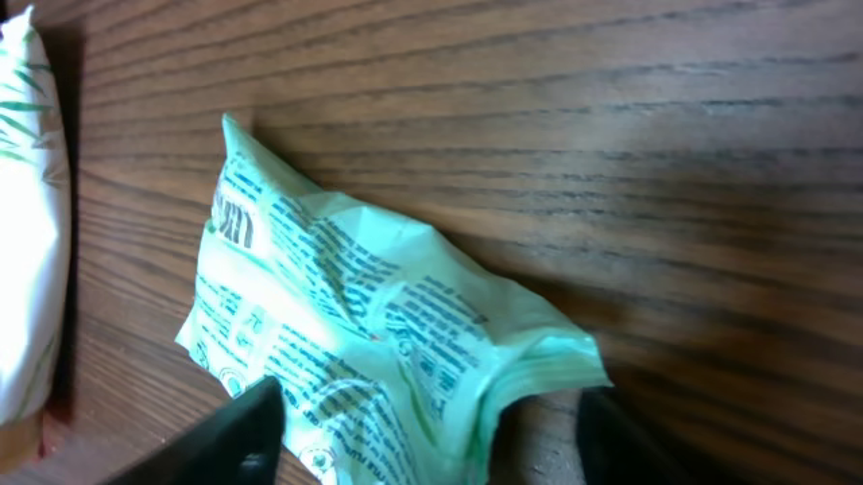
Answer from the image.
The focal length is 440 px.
1. How much do I need to move up or down, in my own frame, to center the gripper on the teal packet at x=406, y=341? Reply in plain English.
Estimate: 10 mm up.
2. How much do the fingers need to go left or right to get in line with the teal packet? Reply in plain English.
Approximately 5 mm to the left.
3. distance from camera to the teal packet? Reply in plain English.
Estimated at 98 mm.
